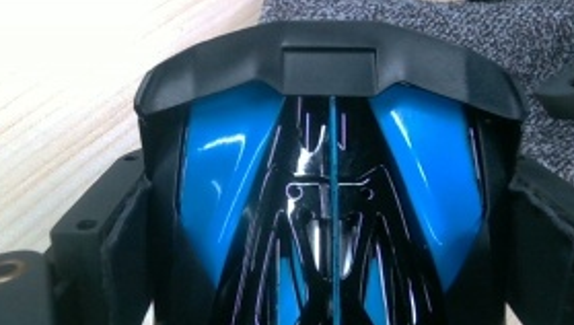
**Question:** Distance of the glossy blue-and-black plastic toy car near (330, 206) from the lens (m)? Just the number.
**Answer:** 0.076

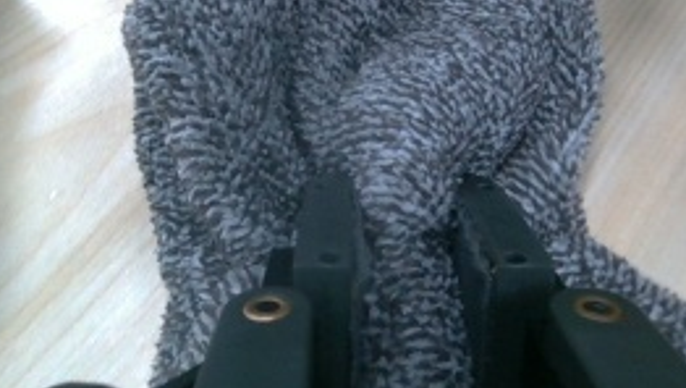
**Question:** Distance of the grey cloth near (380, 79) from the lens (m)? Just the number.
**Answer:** 0.098

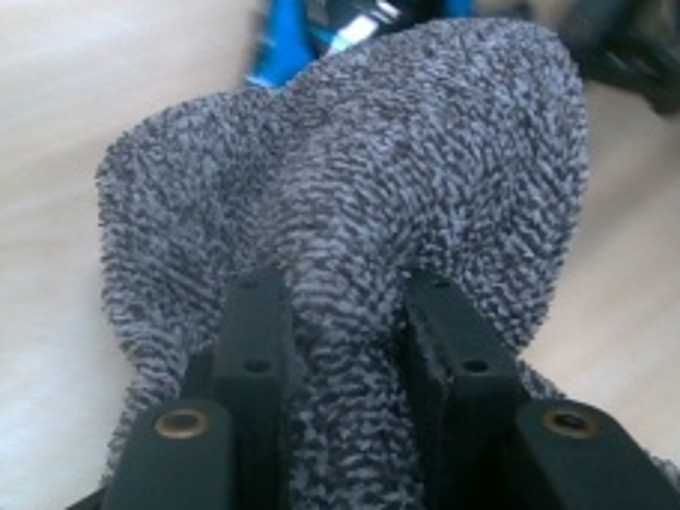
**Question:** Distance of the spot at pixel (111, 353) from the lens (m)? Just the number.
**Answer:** 0.155

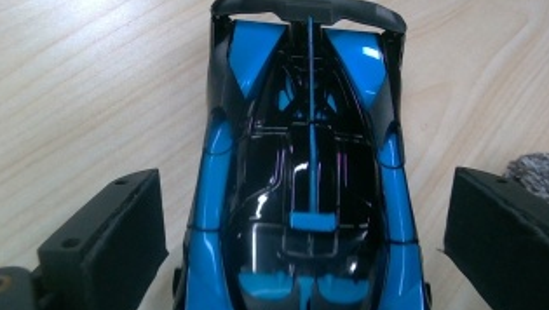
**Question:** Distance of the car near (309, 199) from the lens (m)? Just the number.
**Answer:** 0.100

